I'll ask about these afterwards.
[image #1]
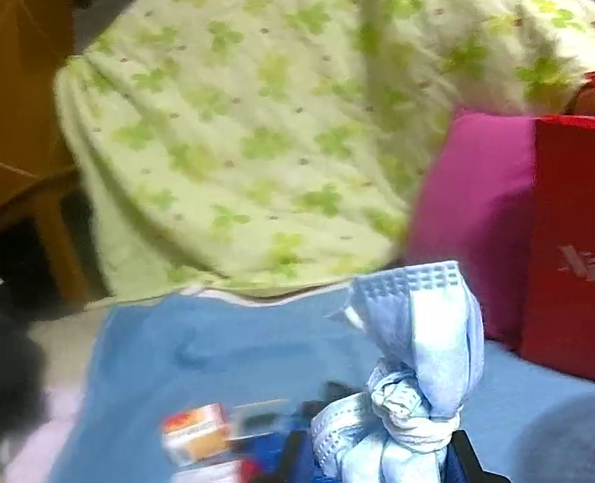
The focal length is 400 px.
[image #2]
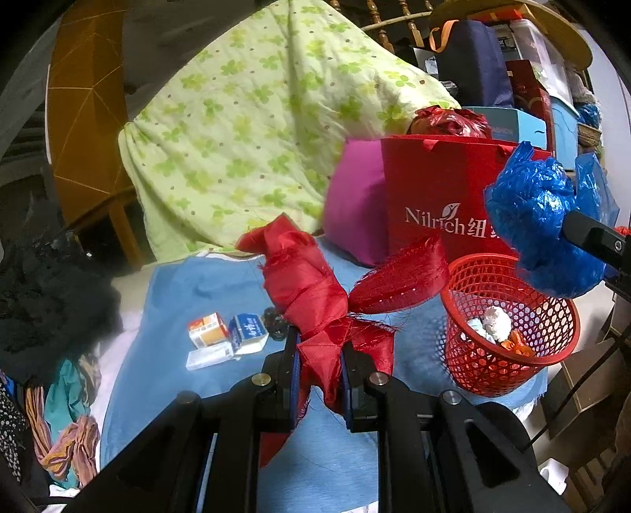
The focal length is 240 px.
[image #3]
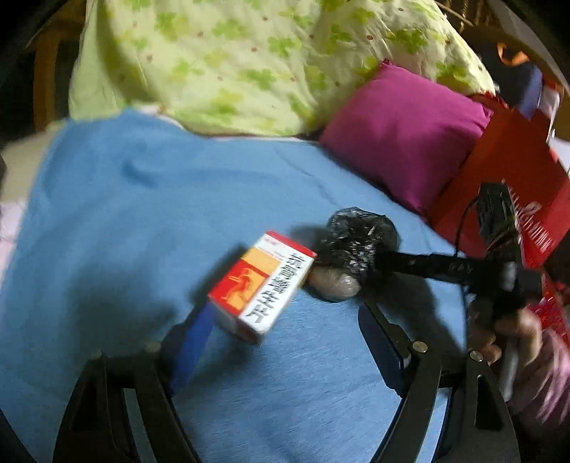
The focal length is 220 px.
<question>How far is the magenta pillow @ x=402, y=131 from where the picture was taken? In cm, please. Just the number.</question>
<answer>35.6</answer>
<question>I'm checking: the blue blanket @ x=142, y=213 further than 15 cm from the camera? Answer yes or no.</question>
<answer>Yes.</answer>
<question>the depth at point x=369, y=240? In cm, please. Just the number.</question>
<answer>20.4</answer>
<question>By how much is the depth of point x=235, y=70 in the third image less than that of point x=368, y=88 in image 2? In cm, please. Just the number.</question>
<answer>10.0</answer>
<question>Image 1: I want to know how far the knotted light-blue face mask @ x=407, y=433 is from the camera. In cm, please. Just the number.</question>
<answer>9.0</answer>
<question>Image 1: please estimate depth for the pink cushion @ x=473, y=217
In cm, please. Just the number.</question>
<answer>54.9</answer>
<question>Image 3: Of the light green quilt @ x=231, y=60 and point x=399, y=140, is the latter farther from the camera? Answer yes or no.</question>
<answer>No.</answer>
